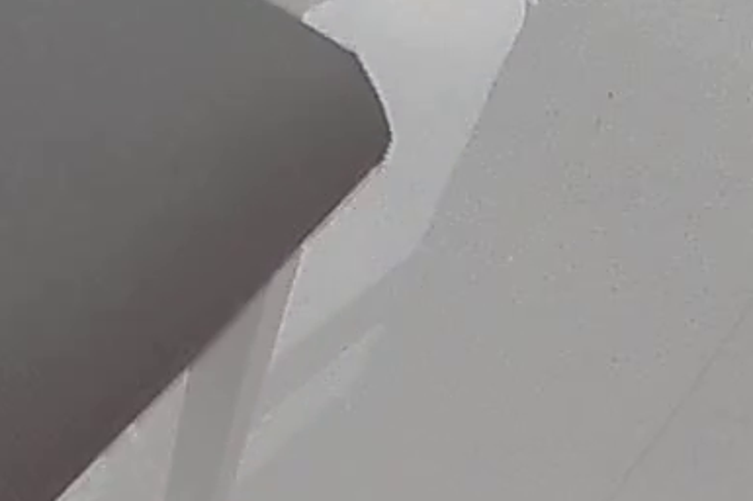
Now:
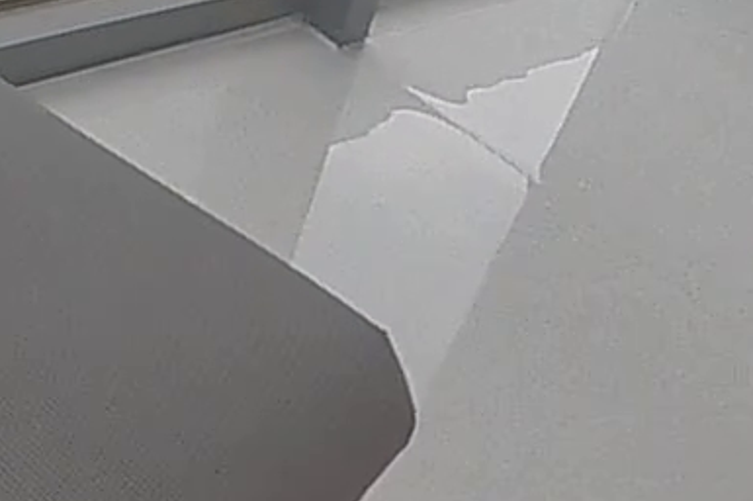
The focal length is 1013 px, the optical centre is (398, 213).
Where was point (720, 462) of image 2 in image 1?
[719, 270]
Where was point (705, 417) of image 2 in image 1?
[702, 227]
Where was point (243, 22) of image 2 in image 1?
out of view
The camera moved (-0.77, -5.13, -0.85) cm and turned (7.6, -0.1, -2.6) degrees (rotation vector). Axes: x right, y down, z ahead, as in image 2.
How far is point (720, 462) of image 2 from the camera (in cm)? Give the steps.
Match in image 1: (719, 270)
Lens distortion: too large to triangulate
Depth ≈ 100.4 cm
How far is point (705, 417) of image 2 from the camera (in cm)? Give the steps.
Match in image 1: (702, 227)
Lens distortion: too large to triangulate
Depth ≈ 105.6 cm
